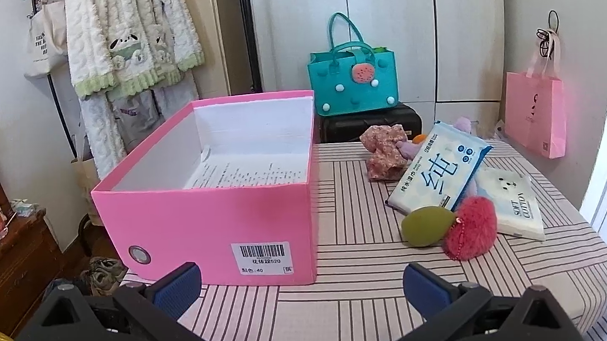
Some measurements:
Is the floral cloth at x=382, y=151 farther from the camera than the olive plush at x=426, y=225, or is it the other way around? the floral cloth
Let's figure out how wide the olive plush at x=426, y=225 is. 5.1 centimetres
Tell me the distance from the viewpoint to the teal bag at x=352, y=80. 98.6 centimetres
